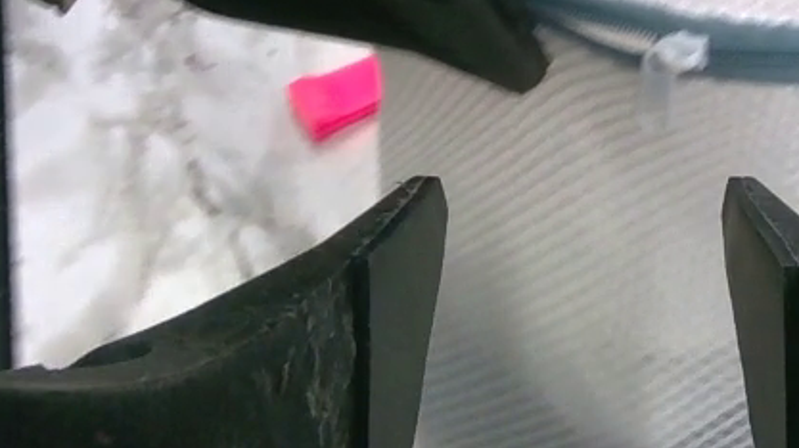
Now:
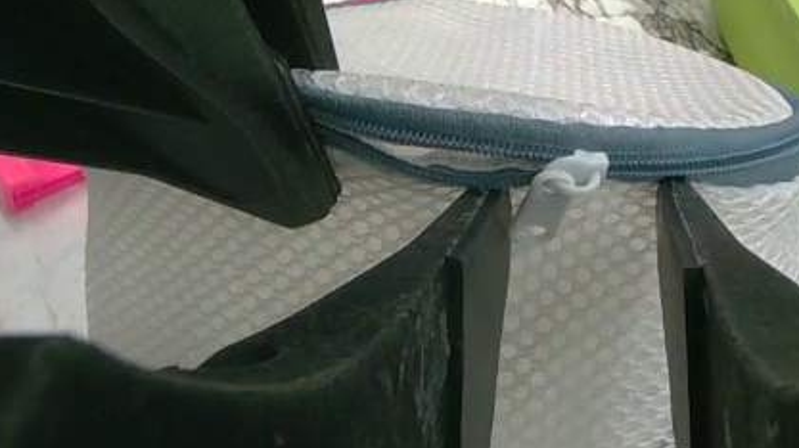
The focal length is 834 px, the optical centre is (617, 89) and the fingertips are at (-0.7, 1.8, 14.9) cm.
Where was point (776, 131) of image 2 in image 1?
out of view
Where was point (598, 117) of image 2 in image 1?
[736, 10]
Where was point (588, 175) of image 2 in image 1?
[689, 52]
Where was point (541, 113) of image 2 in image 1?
[687, 5]
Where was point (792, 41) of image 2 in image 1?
out of view
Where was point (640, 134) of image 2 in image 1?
[768, 26]
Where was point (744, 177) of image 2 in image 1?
out of view
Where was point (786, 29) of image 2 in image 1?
out of view
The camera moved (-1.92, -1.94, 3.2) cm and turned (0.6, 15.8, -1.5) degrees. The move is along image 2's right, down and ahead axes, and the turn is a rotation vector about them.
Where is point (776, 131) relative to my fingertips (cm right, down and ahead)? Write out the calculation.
Match in image 1: out of view, so can't triangulate
Estimated depth ≈ 15.6 cm
Right of the camera = (x − centre x) × depth ÷ focal length = (776 − 617) × 15.6 ÷ 834 = 3.0 cm
Down from the camera = (y − centre y) × depth ÷ focal length = (131 − 89) × 15.6 ÷ 834 = 0.8 cm
Offset = (right, down, depth) − fingertips = (3.0, 0.8, 15.6) − (-0.7, 1.8, 14.9) = (3.7, -1.0, 0.7) cm
Between the fingers? maybe
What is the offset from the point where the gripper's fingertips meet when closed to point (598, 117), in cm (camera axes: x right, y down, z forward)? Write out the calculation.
Match in image 1: (736, 10)
Lens distortion: small
Without the rotation = (736, 10) rotated by (-0.6, -15.8, 1.5) degrees = (506, 19)
Shift in y = 19 − 117 = -98 px
Pixels from centre = 19 − 89 = -70 px
Depth = (focal length × move down − pixels from centre × move ahead) ÷ shift = (834 × (-1.94) − (-70) × 3.2) ÷ (-98) = (-1617.96 − (-224)) ÷ (-98) = -1393.96 ÷ (-98) = 14.2 cm
Right of the camera = (x − centre x) × depth ÷ focal length = (598 − 617) × 14.2 ÷ 834 = -0.3 cm
Down from the camera = (y − centre y) × depth ÷ focal length = (117 − 89) × 14.2 ÷ 834 = 0.5 cm
Offset = (right, down, depth) − fingertips = (-0.3, 0.5, 14.2) − (-0.7, 1.8, 14.9) = (0.4, -1.3, -0.7) cm
Between the fingers? maybe
